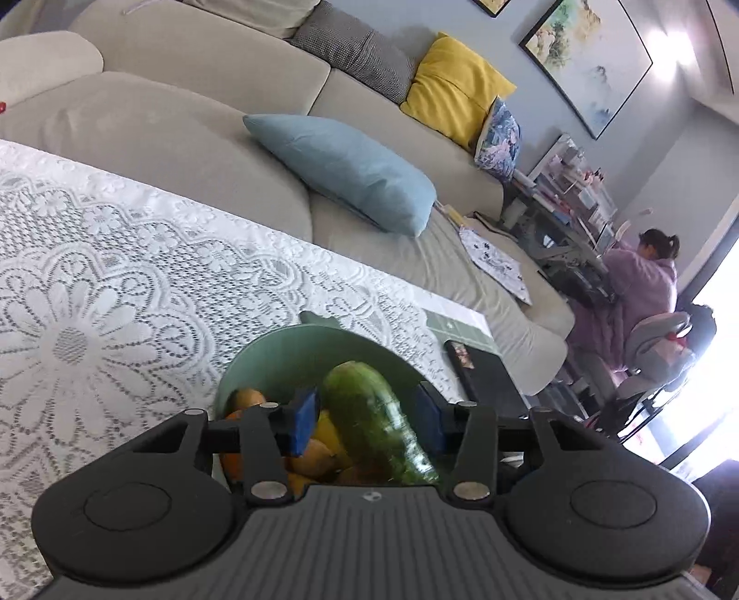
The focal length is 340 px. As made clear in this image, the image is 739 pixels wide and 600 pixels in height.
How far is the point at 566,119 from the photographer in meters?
1.43

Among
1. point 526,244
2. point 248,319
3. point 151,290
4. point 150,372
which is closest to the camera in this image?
point 150,372

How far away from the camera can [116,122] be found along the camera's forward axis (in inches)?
16.60

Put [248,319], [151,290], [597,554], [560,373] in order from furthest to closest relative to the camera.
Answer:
[560,373] > [248,319] > [151,290] > [597,554]

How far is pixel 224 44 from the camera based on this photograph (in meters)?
0.78

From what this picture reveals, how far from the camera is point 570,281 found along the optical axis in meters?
1.58

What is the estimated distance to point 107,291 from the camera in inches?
9.43

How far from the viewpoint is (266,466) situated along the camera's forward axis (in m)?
0.07

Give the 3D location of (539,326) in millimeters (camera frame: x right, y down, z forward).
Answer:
(558, 60, 1045)

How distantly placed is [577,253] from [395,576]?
1562mm

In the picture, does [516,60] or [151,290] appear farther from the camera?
[516,60]

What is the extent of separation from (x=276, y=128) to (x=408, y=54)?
886 mm

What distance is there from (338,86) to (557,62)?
1.12m

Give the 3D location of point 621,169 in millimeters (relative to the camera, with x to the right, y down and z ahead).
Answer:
(1654, -917, 1693)

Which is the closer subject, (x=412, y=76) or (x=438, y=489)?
(x=438, y=489)

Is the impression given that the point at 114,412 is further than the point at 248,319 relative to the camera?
No

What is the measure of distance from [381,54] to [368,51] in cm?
5.5

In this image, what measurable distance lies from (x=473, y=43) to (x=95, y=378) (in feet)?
5.38

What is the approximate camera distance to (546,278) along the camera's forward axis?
1201mm

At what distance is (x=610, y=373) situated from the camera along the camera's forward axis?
124.2 cm

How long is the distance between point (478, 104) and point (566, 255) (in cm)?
77.5

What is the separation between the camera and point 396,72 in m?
1.07

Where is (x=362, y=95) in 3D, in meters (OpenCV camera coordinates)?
(-0.031, -0.756, 1.057)
